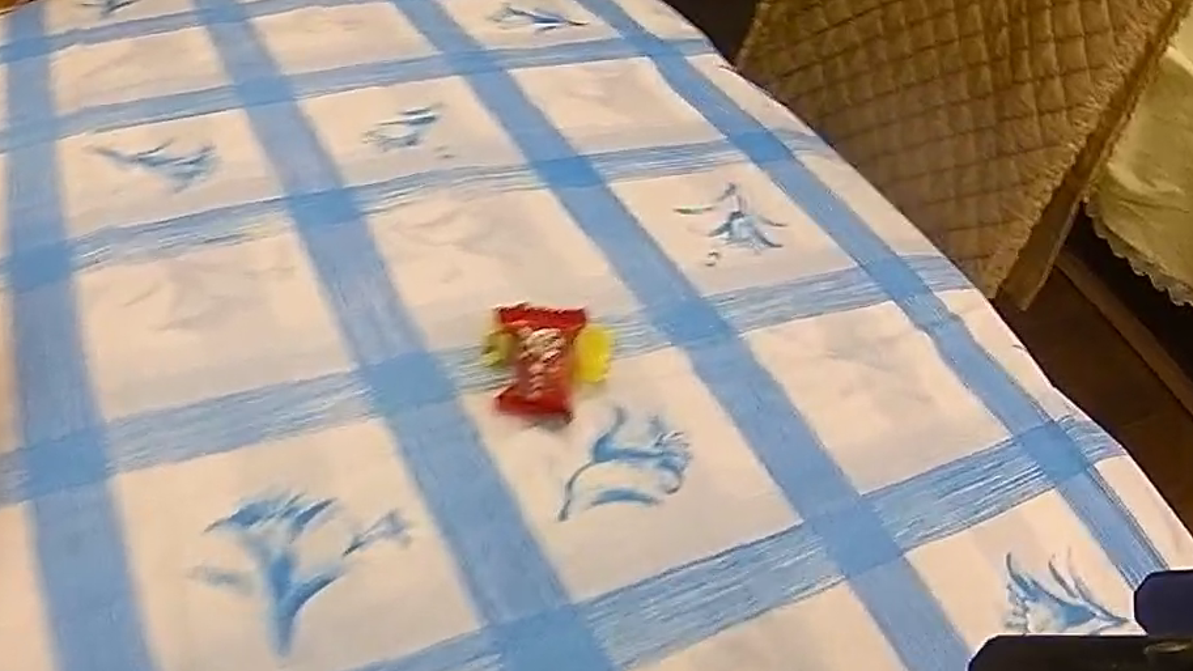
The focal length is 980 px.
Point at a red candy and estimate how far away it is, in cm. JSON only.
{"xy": [539, 336], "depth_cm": 32.3}
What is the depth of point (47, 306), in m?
0.343
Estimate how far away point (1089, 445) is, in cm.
35.9
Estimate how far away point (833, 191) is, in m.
0.454
